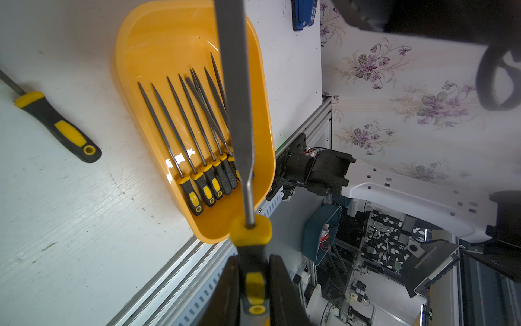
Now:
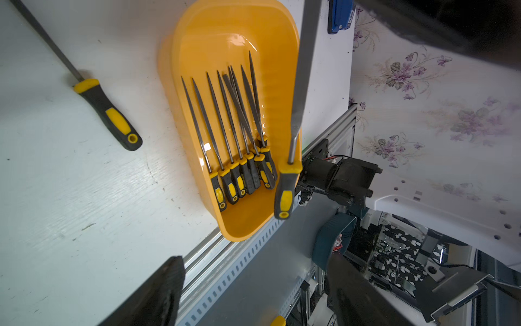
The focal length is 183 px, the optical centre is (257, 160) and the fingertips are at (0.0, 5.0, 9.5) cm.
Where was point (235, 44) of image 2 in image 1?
[196, 46]
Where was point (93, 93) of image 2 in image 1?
[37, 106]
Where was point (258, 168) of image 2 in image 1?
[233, 168]
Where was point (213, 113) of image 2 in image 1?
[179, 117]
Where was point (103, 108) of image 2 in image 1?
[51, 122]
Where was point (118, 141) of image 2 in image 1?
[74, 154]
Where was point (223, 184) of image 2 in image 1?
[197, 187]
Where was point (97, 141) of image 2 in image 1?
[49, 156]
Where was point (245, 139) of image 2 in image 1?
[217, 140]
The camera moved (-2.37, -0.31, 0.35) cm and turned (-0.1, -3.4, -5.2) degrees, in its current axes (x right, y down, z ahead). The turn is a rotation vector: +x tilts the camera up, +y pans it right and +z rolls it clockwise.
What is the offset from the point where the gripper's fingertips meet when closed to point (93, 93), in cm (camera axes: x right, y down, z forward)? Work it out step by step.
Same point in image 1: (37, 106)
Lens distortion: small
With the camera's turn undone = (37, 106) rotated by (0.1, 3.4, 5.2) degrees = (67, 91)
Parallax in x = 67 − 93 = -26 px
Pixels from centre = 67 − 257 = -190 px
Depth = (focal length × move right − pixels from centre × move ahead) ÷ parallax = (183 × (-2.37) − (-190) × 0.35) ÷ (-26) = (-433.71 − (-66.5)) ÷ (-26) = -367.21 ÷ (-26) = 14.1 cm
Right of the camera ≈ -12.7 cm
Down from the camera ≈ -4.9 cm
From the fingertips = (right, down, depth) − fingertips = (-12.7, -4.9, 14.1) − (0.0, 5.0, 9.5) = (-12.7, -9.9, 4.6) cm
Is that point where the fingertips would close? no
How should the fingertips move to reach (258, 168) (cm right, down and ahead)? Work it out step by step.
Same point in image 1: (233, 168)
Lens distortion: small
With the camera's turn undone = (233, 168) rotated by (0.1, 3.4, 5.2) degrees = (243, 166)
Parallax in x = 243 − 258 = -15 px
Pixels from centre = 243 − 257 = -14 px
Depth = (focal length × move right − pixels from centre × move ahead) ÷ parallax = (183 × (-2.37) − (-14) × 0.35) ÷ (-15) = (-433.71 − (-4.9)) ÷ (-15) = -428.81 ÷ (-15) = 28.6 cm
Right of the camera = (x − centre x) × depth ÷ focal length = (258 − 257) × 28.6 ÷ 183 = 0.2 cm
Down from the camera = (y − centre y) × depth ÷ focal length = (168 − 160) × 28.6 ÷ 183 = 1.3 cm
From the fingertips = (right, down, depth) − fingertips = (0.2, 1.3, 28.6) − (0.0, 5.0, 9.5) = (0.2, -3.7, 19.1) cm
Is that point where the fingertips would close? no
